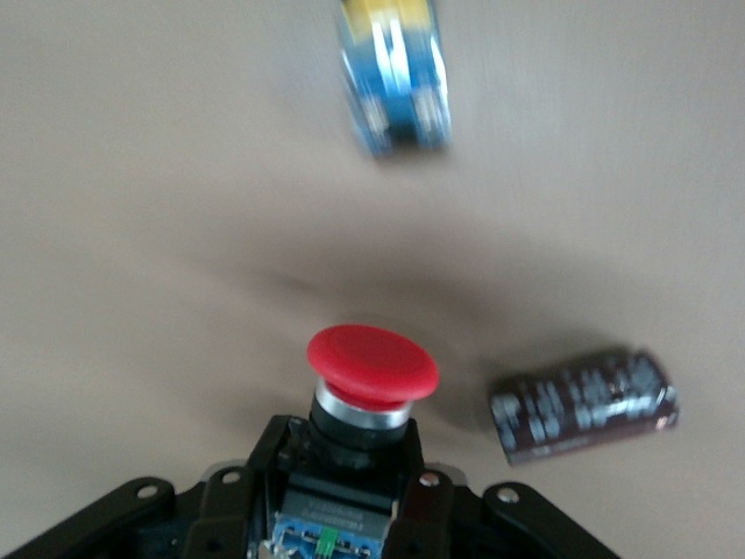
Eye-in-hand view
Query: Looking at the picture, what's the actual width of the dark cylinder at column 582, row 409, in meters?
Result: 0.032 meters
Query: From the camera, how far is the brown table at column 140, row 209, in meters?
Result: 0.187 meters
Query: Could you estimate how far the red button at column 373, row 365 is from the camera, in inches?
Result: 4.8 inches
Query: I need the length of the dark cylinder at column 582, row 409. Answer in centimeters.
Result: 6.1 centimeters
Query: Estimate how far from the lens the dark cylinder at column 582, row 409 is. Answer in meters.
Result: 0.158 meters
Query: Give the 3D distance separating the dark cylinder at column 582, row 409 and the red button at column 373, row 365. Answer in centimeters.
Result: 8.5 centimeters
